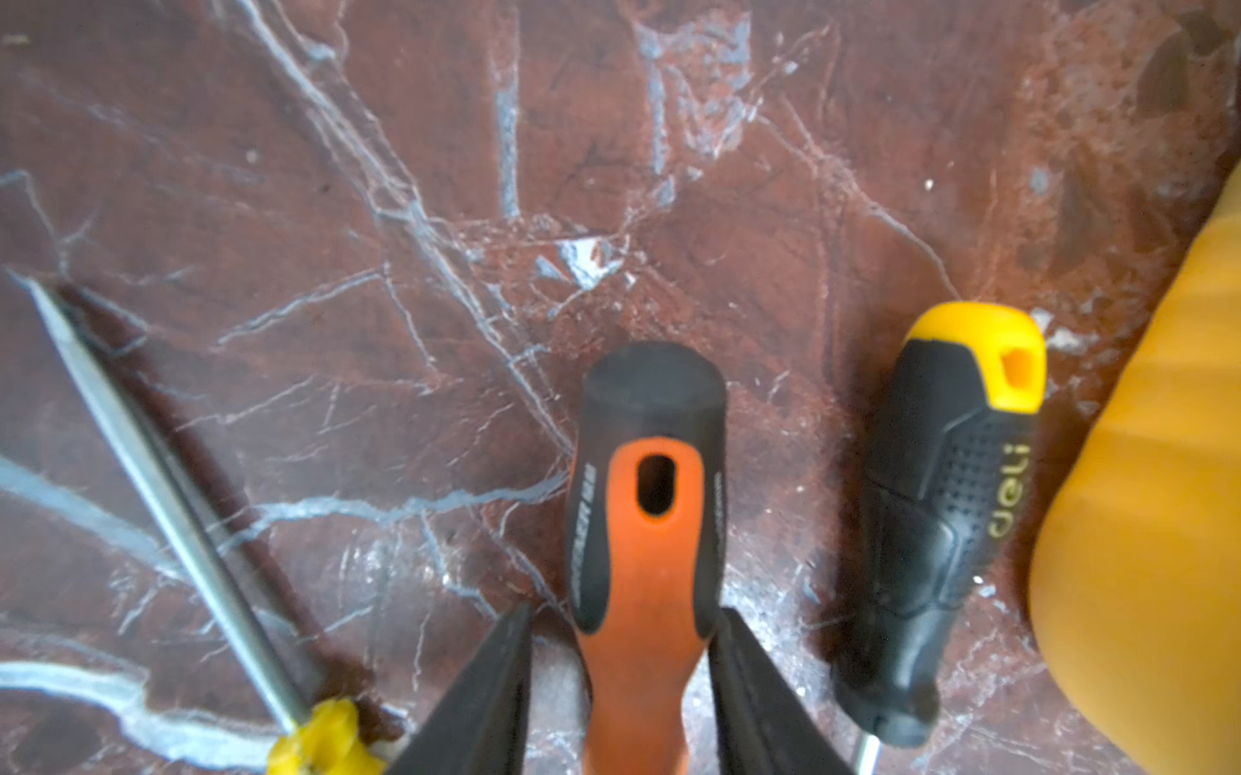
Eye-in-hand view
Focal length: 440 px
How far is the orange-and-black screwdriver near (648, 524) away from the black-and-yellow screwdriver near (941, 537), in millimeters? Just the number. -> 59
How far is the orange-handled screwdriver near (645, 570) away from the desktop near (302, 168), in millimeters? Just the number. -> 94
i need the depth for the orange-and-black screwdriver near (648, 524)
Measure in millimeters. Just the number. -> 67
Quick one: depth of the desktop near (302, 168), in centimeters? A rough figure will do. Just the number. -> 8
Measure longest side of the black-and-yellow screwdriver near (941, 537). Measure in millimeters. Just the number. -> 86
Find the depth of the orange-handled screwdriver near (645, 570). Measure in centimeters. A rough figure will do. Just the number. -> 7
